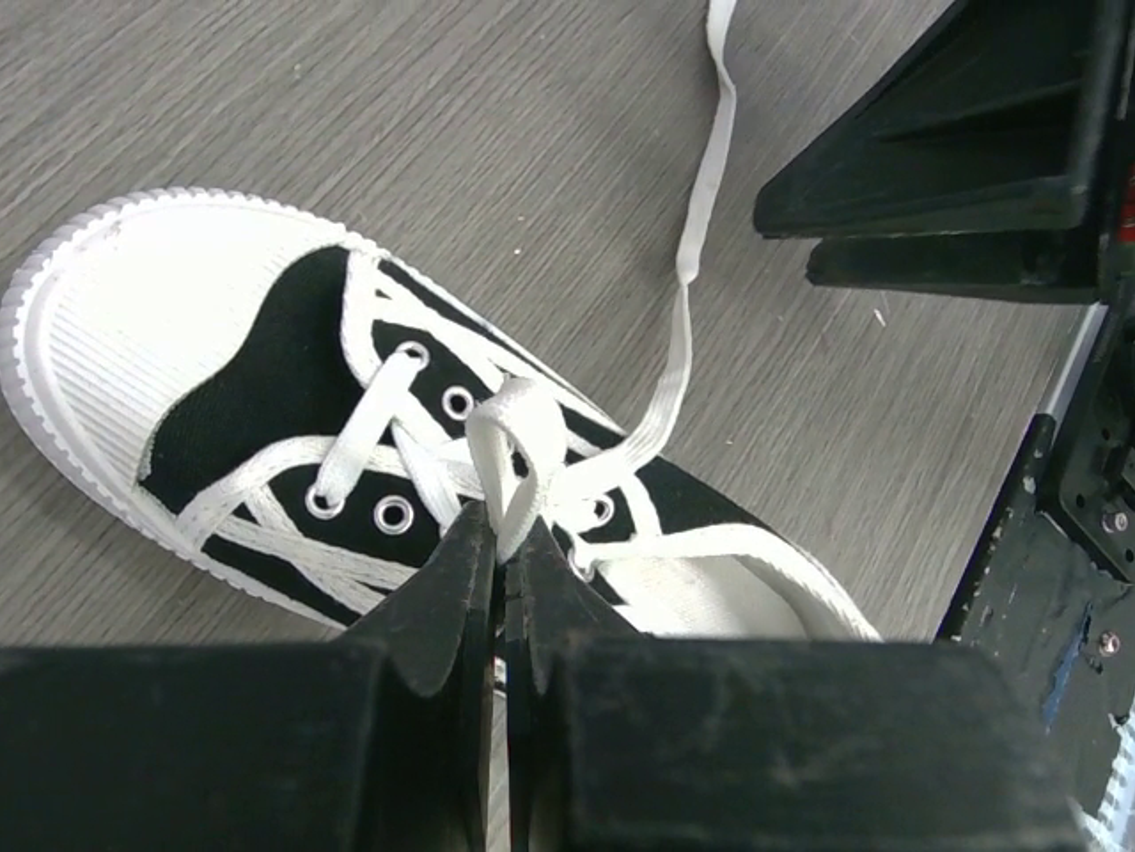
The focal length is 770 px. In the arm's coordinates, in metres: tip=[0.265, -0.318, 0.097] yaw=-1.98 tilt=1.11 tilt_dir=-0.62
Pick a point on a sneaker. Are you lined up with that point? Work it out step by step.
Sneaker: pixel (252, 380)
Where the gripper would land, going straight down: (393, 541)
Offset right in the image ≈ -0.043 m
Offset up in the image ≈ 0.034 m
Image right, in the arm's axes = (cos(yaw), sin(yaw)) = (cos(-1.98), sin(-1.98)) = (-0.398, -0.917)
Image up, in the arm's axes = (-sin(yaw), cos(yaw)) = (0.917, -0.398)
Move = offset right · image right + offset up · image up = -0.043 · (-0.398, -0.917) + 0.034 · (0.917, -0.398) = (0.048, 0.026) m
Target = tip + move = (0.265, -0.318) + (0.048, 0.026) = (0.313, -0.292) m
Distance to move = √(0.048² + 0.026²) = 0.055 m
Lined up (within 0.02 m)? 0.055 ≥ 0.02, so no
